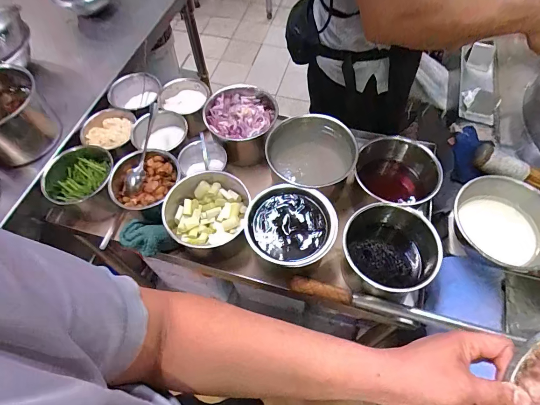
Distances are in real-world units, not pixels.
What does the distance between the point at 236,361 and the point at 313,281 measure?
306mm

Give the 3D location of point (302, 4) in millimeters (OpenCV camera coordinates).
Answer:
(75, -454, 800)

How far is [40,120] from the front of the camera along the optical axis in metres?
0.714

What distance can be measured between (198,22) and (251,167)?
5.362 feet

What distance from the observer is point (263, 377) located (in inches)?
12.94

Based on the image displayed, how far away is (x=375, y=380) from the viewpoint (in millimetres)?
319

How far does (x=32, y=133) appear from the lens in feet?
2.339

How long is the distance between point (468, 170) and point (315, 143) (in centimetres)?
32.7

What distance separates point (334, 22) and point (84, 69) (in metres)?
0.729

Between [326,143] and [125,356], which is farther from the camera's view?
[326,143]

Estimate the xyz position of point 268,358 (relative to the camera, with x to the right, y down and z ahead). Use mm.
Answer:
(-2, 146, 328)

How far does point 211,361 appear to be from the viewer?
330 millimetres

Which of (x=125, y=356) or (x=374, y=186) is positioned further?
(x=374, y=186)

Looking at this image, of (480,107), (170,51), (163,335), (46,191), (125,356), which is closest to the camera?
(125,356)

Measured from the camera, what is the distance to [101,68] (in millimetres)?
947

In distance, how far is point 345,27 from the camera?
26.17 inches

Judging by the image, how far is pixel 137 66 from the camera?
837mm

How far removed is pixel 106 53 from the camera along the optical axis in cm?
89.8

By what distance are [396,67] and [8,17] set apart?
2.984 feet

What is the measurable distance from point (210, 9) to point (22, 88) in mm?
1510

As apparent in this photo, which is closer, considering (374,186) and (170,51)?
(374,186)

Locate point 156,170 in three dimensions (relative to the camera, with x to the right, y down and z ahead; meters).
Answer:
(-0.234, -0.066, 0.719)

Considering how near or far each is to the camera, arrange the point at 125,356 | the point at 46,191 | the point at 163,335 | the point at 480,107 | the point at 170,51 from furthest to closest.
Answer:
the point at 170,51 → the point at 480,107 → the point at 46,191 → the point at 163,335 → the point at 125,356
